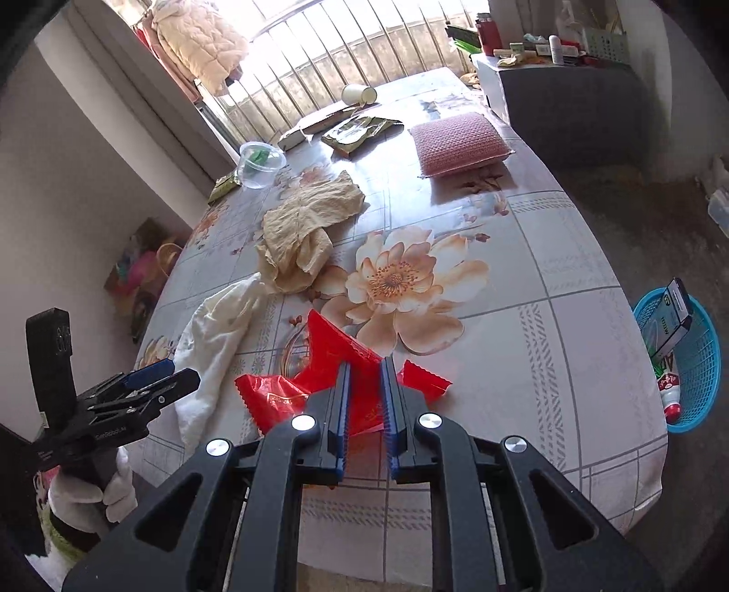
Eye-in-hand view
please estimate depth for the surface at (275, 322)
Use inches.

9.2in from the camera.

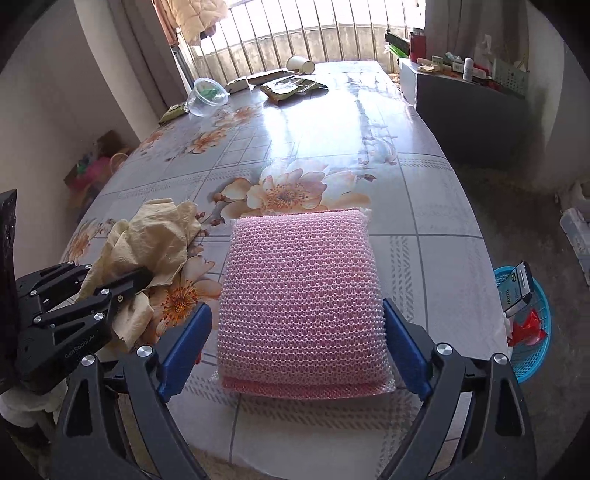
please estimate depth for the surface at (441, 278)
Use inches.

4.5in from the camera.

